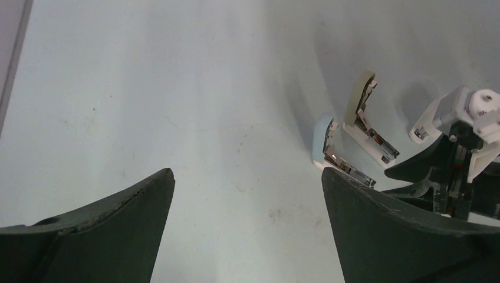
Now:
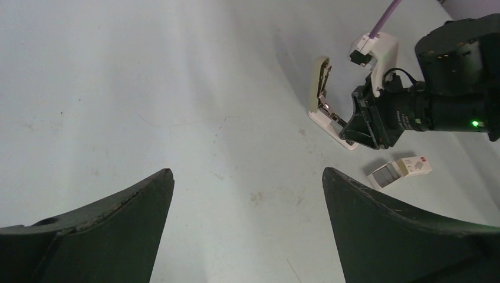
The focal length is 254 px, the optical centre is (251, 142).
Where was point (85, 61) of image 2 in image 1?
[117, 53]
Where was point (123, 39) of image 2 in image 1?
[155, 30]
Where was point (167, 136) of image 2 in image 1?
[192, 141]
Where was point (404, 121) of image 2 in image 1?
moved
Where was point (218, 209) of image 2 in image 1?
[235, 222]
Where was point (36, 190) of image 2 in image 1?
[70, 186]
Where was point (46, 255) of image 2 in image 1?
on the gripper
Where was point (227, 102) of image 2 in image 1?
[256, 107]
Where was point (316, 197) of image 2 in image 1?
hidden
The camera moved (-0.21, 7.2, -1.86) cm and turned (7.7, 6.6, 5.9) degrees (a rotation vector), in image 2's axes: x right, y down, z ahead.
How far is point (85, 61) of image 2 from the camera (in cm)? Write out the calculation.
Match in image 1: (117, 53)
Lens distortion: small
Without the rotation = (117, 53) rotated by (-7.7, -6.6, -5.9) degrees = (75, 101)
Disparity in y = 101 - 61 = 40 px
Pixels from centre = 101 - 142 = -41 px
Depth = (focal length * move down - pixels from centre * move ahead) / disparity = (254 * 7.2 - (-41) * (-1.86)) / 40 = (1828.8 - 76.26) / 40 = 1752.54 / 40 = 43.8 cm
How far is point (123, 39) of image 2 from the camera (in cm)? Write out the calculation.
Match in image 1: (155, 30)
Lens distortion: small
Without the rotation = (155, 30) rotated by (-7.7, -6.6, -5.9) degrees = (116, 76)
Disparity in y = 76 - 39 = 37 px
Pixels from centre = 76 - 142 = -66 px
Depth = (focal length * move down - pixels from centre * move ahead) / disparity = (254 * 7.2 - (-66) * (-1.86)) / 37 = (1828.8 - 122.76) / 37 = 1706.04 / 37 = 46.1 cm
